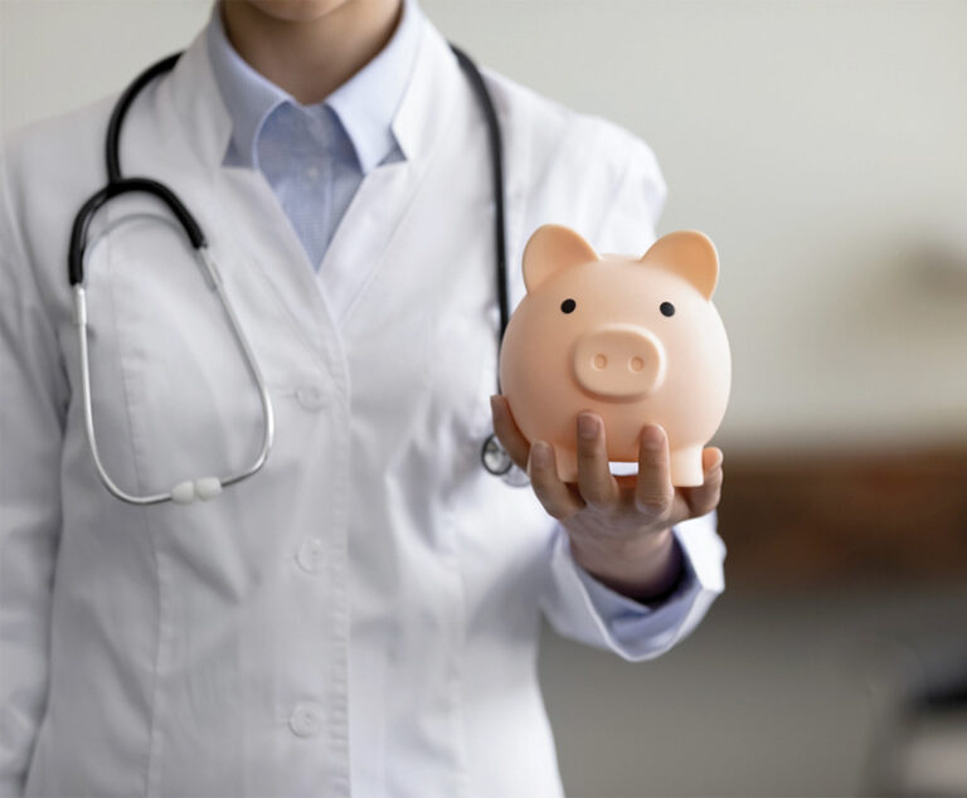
Camera-to-stethoscope @ (x=212, y=280) range?

Roughly 1013 mm

Which has the larger depth value, the pink piggy bank @ (x=618, y=348) or the surface at (x=378, y=234)?

The surface at (x=378, y=234)

Let me know the depth of the surface at (x=107, y=637).

Roughly 1018 mm

Between the stethoscope @ (x=212, y=280) and the surface at (x=378, y=234), what's the distance?

Roughly 98 mm

